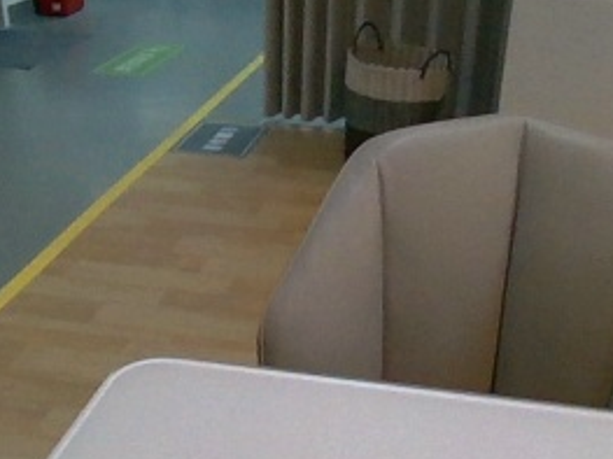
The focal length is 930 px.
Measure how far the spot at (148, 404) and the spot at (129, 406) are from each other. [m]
0.016 m
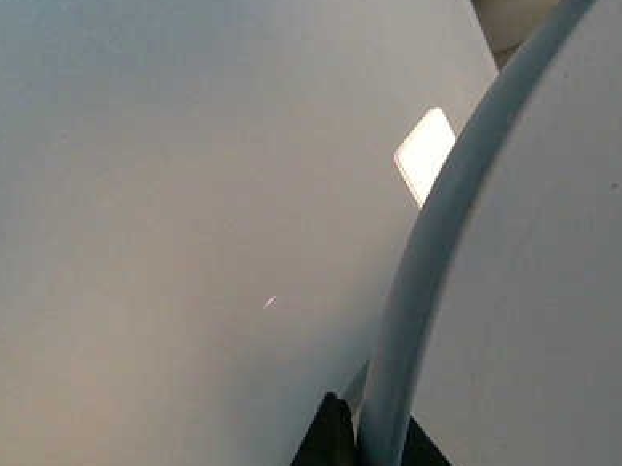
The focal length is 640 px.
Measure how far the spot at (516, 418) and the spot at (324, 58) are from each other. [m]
0.400 m
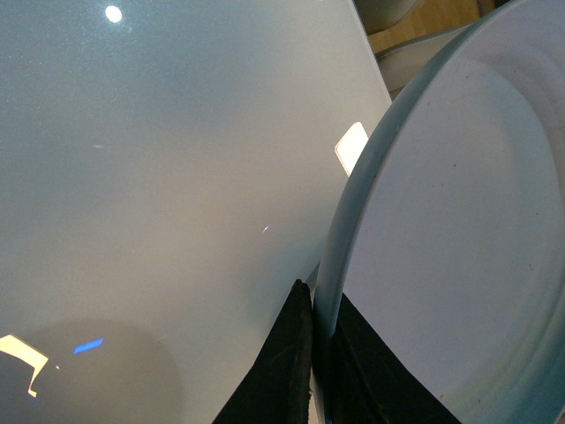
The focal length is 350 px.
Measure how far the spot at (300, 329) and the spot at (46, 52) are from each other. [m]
0.349 m
